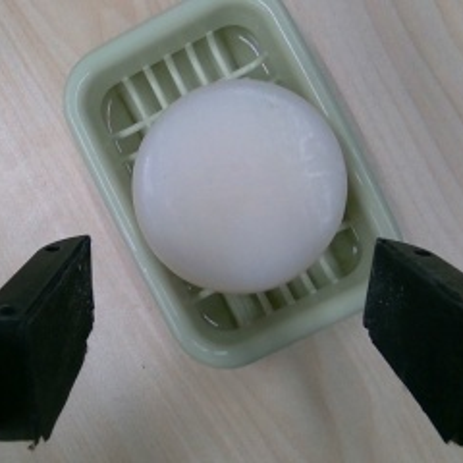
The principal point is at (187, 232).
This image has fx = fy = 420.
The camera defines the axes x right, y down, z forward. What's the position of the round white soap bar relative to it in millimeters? (16, -14, 120)
